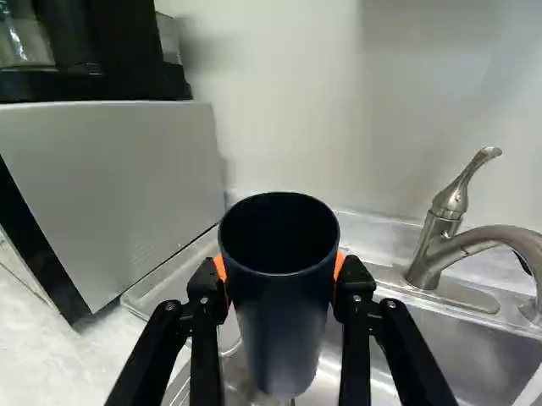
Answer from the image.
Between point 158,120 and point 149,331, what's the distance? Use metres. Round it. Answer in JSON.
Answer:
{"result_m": 0.35}
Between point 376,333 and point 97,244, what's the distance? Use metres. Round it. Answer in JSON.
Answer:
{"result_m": 0.37}
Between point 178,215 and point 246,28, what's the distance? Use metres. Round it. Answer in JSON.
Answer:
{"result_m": 0.42}
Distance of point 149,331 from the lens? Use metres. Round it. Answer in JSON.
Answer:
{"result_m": 0.11}
